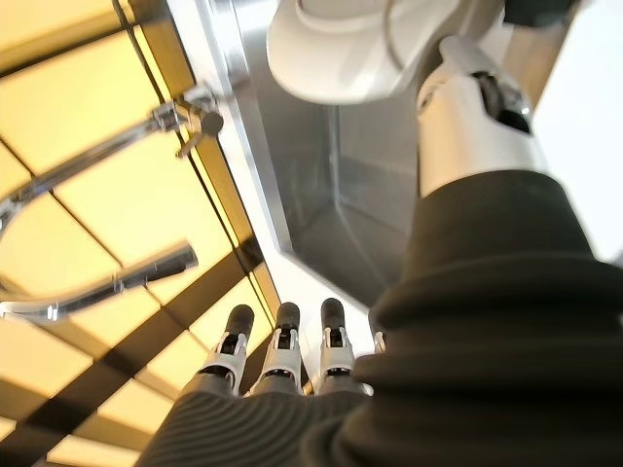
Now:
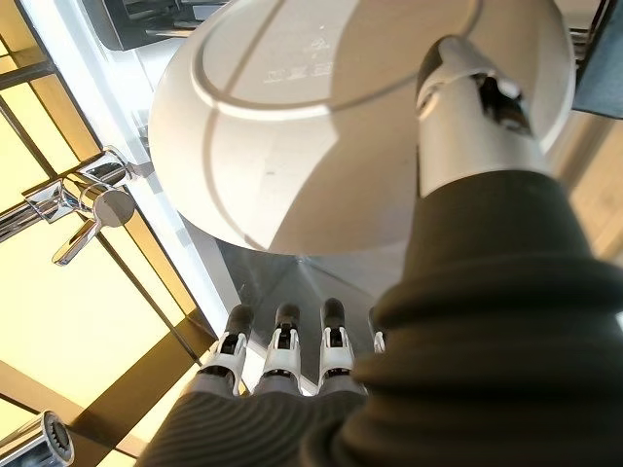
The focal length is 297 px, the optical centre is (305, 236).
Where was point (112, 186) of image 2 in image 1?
[207, 109]
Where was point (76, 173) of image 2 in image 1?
[180, 98]
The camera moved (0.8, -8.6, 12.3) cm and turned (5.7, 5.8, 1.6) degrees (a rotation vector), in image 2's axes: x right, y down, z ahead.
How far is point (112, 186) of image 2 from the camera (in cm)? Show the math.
In image 1: (207, 109)
Lens distortion: small
Without the rotation = (207, 109) rotated by (-5.7, -5.8, -1.6) degrees = (174, 142)
Shift in x = 174 - 112 = 62 px
Pixels from centre = 174 - 305 = -131 px
Depth = (focal length * move right - pixels from centre * move ahead) / shift = (297 * 0.8 - (-131) * 12.3) / 62 = (237.6 - (-1611.3)) / 62 = 1848.9 / 62 = 29.8 cm
